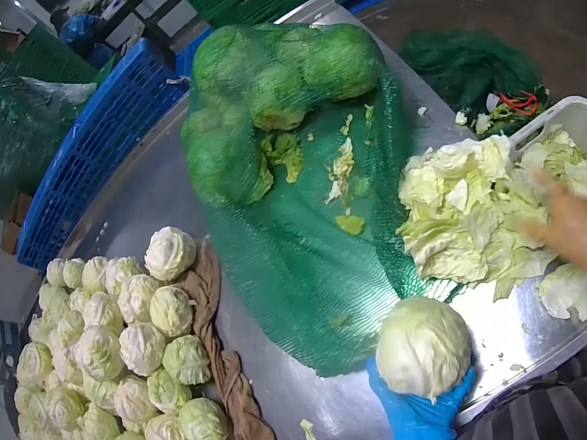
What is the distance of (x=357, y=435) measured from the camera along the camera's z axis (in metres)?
0.488

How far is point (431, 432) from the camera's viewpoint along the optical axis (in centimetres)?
30.8

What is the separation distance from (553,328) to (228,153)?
65.1 centimetres

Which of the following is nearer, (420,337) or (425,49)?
(420,337)

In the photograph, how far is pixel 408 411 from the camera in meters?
0.330

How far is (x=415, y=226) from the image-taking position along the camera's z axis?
0.457 m

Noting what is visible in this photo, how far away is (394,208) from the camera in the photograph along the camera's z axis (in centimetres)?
52.6

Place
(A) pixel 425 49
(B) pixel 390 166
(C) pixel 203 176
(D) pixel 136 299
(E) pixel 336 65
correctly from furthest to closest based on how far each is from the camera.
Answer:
(A) pixel 425 49 > (D) pixel 136 299 > (C) pixel 203 176 > (E) pixel 336 65 > (B) pixel 390 166

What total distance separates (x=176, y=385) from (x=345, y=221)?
1.601 feet

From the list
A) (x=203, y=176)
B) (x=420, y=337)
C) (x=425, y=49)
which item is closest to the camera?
(x=420, y=337)

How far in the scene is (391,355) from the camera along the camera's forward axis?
341mm

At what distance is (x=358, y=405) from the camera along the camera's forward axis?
0.504 metres

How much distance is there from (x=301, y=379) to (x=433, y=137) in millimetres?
514

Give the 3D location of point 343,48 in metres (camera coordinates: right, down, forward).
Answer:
(0.075, -0.321, 0.580)

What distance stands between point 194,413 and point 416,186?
0.592m

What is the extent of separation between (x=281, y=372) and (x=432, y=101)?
60.1cm

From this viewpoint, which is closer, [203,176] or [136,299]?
[203,176]

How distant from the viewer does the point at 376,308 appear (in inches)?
20.55

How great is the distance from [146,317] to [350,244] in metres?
0.518

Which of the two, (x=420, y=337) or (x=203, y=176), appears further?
(x=203, y=176)

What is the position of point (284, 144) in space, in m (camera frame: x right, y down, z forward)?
(-0.024, -0.167, 0.752)

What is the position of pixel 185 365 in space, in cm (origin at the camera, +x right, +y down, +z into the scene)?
(-23.2, 27.7, 61.6)

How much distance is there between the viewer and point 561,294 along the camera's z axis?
14.66 inches
